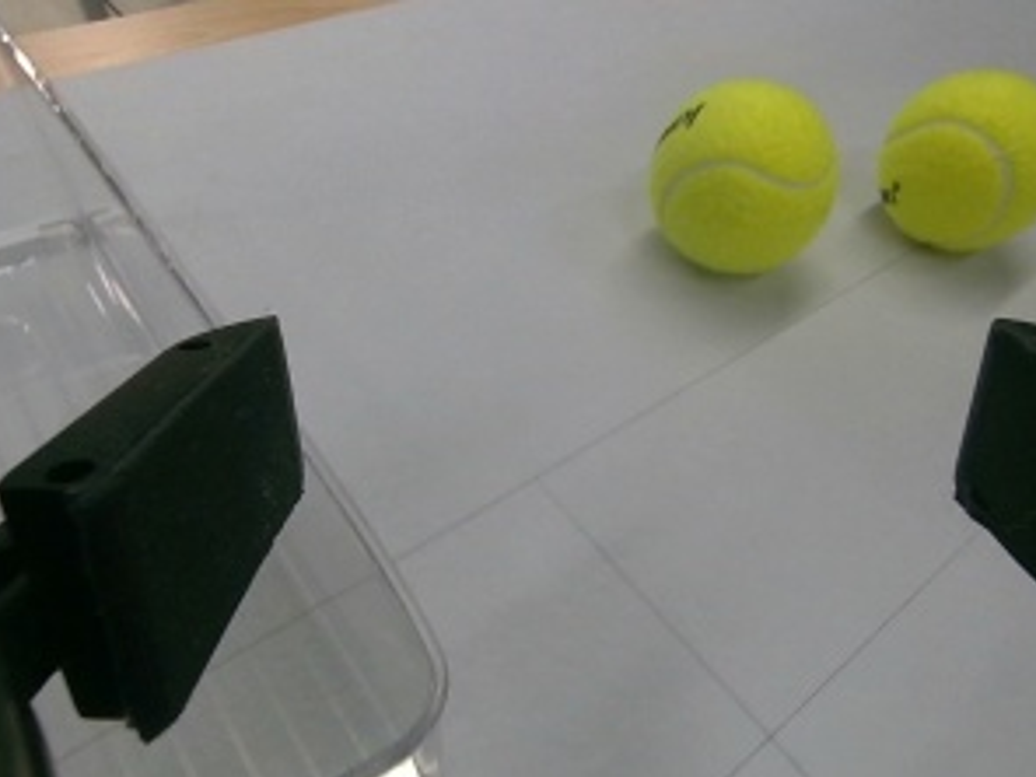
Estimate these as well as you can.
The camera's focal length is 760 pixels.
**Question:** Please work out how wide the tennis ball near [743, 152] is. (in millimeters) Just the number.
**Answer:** 61

